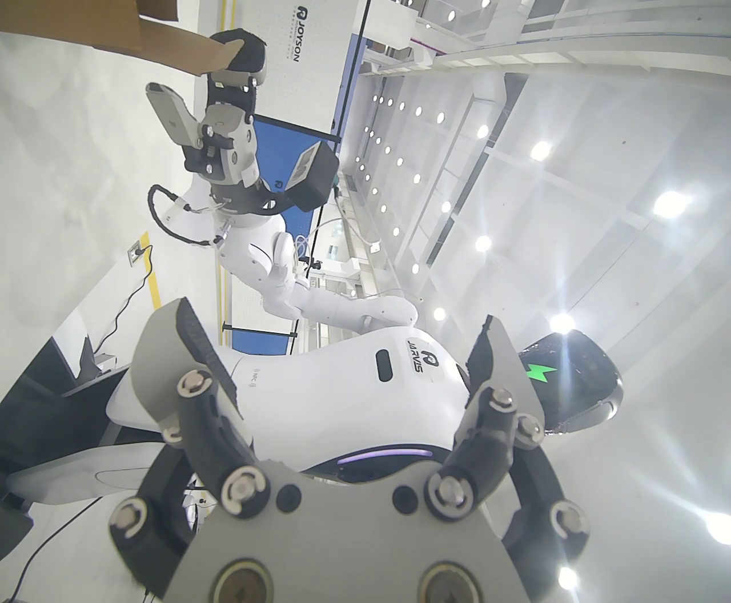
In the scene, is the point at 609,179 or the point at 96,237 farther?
the point at 609,179

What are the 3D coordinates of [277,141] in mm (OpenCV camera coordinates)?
(-723, -1668, 2714)

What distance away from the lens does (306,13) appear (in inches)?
83.61

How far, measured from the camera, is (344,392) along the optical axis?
44.1 centimetres

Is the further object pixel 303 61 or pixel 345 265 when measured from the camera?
pixel 345 265

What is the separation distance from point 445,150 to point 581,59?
2881 mm

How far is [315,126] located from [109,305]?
2383 millimetres

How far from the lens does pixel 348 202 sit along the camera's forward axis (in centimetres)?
839.1

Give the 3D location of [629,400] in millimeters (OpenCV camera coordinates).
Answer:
(3153, 1050, 2854)

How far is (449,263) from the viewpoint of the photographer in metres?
5.794

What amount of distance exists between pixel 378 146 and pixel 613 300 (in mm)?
7326

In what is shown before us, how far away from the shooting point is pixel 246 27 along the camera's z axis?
215.8 centimetres

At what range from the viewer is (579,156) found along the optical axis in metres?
3.562

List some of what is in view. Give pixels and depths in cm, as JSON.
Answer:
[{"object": "carton", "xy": [155, 28], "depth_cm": 17.2}]

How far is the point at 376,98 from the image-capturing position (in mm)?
7514

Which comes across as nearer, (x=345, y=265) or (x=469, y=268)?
(x=469, y=268)

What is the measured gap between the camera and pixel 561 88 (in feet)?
12.152

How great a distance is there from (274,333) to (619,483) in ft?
15.093
